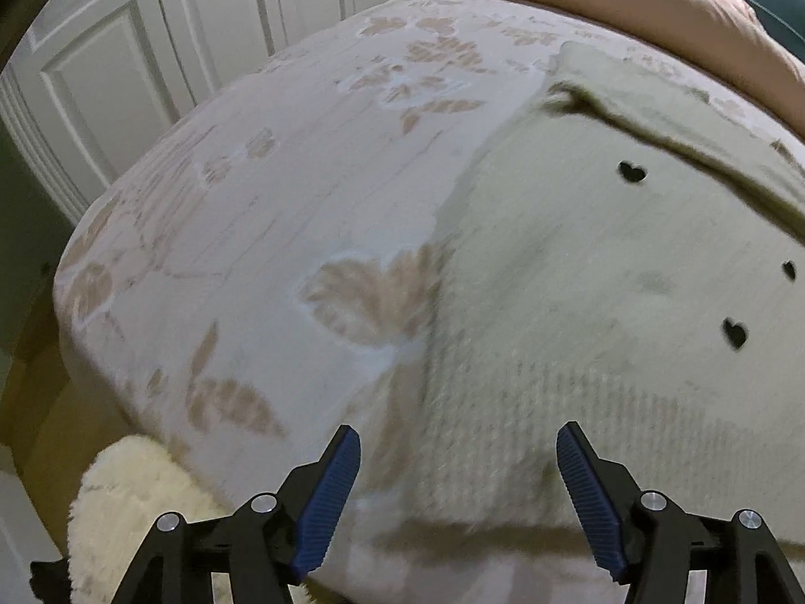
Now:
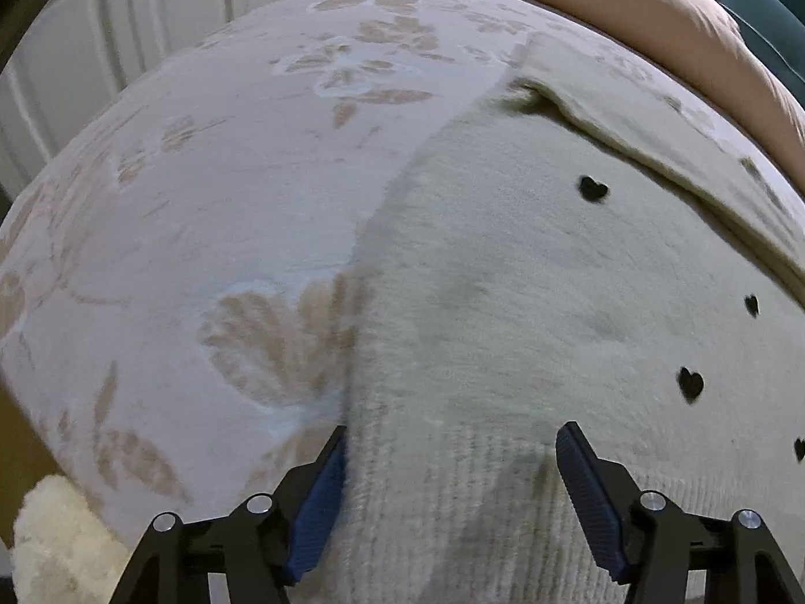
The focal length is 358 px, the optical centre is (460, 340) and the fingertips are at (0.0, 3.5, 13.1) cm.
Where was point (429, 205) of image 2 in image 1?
[490, 191]
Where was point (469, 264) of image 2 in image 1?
[528, 235]
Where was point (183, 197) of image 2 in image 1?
[274, 192]
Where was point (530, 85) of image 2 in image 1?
[568, 88]
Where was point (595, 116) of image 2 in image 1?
[629, 111]
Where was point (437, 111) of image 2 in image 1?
[490, 116]
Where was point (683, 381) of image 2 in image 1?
[727, 330]
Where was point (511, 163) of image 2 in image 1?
[558, 154]
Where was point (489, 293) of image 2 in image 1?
[548, 256]
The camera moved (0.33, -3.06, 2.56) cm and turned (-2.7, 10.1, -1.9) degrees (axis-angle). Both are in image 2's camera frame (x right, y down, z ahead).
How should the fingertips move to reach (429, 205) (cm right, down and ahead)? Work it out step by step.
Match in image 1: (490, 191)
Lens distortion: too large to triangulate
Depth ~ 15.5 cm
Right of the camera ~ -1.4 cm
Down from the camera ~ -6.2 cm
Offset = (right, down, depth) - fingertips = (-1.4, -6.2, 15.5) - (0.0, 3.5, 13.1) = (-1.4, -9.7, 2.4) cm
Between the fingers? no
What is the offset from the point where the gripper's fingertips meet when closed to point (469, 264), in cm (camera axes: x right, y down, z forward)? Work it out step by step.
Match in image 1: (528, 235)
Lens distortion: too large to triangulate
Depth ~ 15.1 cm
Right of the camera = (x - centre x) * depth / focal length = (469 - 460) * 15.1 / 358 = 0.4 cm
Down from the camera = (y - centre y) * depth / focal length = (264 - 340) * 15.1 / 358 = -3.2 cm
Offset = (right, down, depth) - fingertips = (0.4, -3.2, 15.1) - (0.0, 3.5, 13.1) = (0.4, -6.7, 2.0) cm
Between the fingers? no
